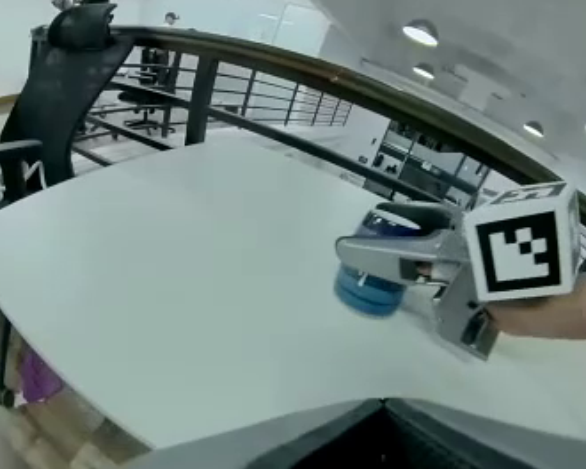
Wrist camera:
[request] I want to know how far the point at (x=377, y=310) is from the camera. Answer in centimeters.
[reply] around 26.1 cm
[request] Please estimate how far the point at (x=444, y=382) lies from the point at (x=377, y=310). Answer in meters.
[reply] around 0.103 m
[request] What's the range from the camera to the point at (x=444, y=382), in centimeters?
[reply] around 20.4 cm
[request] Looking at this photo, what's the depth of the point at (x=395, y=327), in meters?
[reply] around 0.260 m
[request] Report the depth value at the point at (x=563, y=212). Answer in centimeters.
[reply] around 10.5 cm
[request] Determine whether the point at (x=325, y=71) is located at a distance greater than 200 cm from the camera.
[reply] no
